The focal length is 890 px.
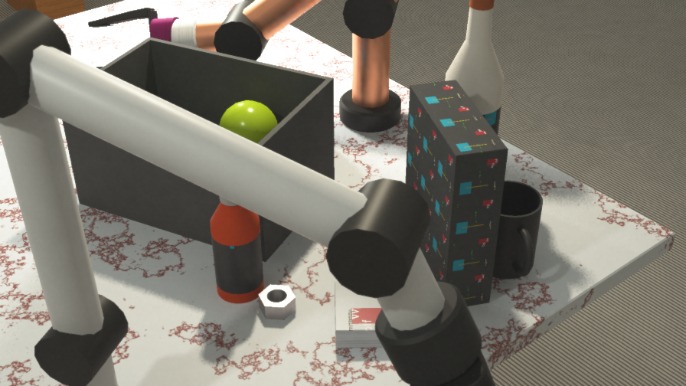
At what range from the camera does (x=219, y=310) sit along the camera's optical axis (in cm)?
106.7

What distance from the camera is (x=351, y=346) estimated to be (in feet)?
3.322

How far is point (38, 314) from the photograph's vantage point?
1062mm

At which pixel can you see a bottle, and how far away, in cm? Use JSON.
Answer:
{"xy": [236, 253], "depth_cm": 103.3}

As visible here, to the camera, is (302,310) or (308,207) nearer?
(308,207)

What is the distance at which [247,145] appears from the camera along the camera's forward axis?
2.114 ft

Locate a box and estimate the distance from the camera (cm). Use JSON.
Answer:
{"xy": [456, 185], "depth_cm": 96.3}

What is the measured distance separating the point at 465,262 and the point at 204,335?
1.026ft

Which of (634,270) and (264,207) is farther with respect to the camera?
(634,270)

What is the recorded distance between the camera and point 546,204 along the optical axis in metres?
1.245

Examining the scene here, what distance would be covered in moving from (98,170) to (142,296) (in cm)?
20.5

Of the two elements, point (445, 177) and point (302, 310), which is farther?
point (302, 310)

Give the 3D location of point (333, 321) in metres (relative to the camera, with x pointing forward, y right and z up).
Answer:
(1.051, -0.011, -0.151)

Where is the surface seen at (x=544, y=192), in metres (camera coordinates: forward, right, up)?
(1.270, 0.287, 0.001)

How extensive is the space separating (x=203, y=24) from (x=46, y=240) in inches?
27.64

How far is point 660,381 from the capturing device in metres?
1.915

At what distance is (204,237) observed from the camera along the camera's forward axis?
1.169 m

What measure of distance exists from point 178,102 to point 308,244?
1.077 feet

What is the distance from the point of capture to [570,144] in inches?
106.89

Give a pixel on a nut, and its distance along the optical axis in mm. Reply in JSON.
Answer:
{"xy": [274, 307], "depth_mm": 1042}
